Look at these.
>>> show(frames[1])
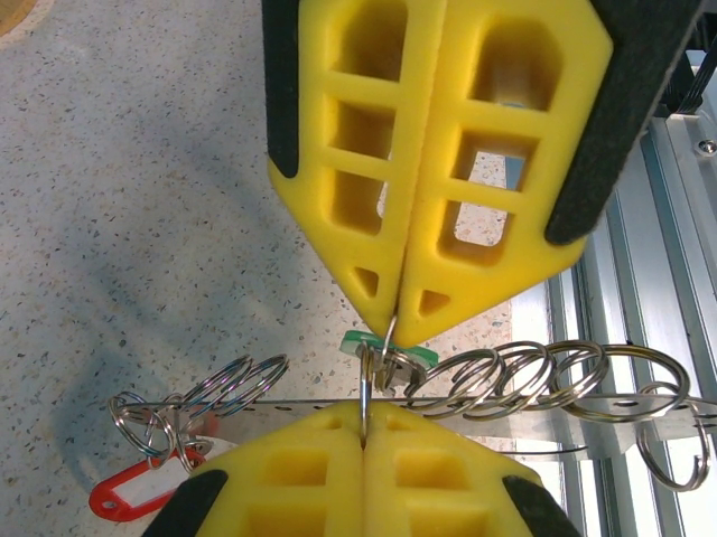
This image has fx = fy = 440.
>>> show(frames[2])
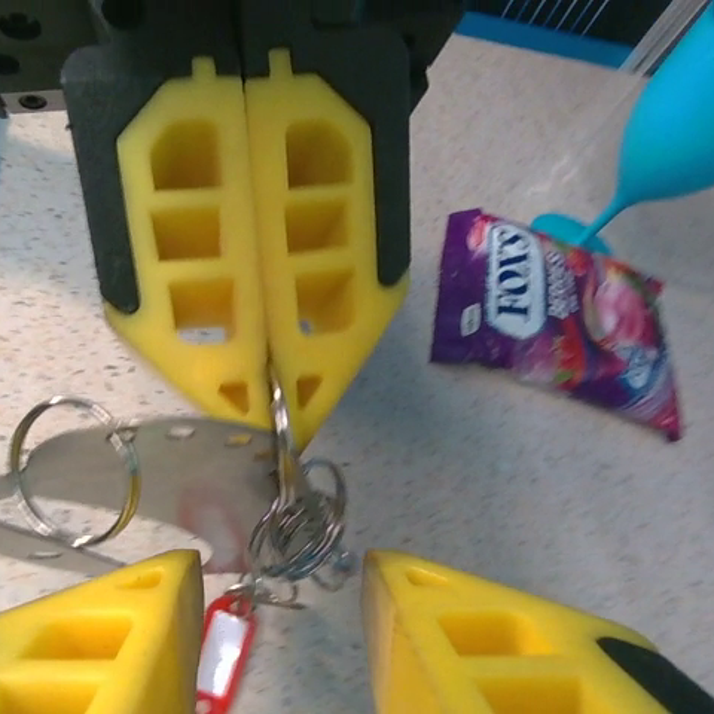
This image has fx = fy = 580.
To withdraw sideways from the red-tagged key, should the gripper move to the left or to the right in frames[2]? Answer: right
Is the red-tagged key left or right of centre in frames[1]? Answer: left
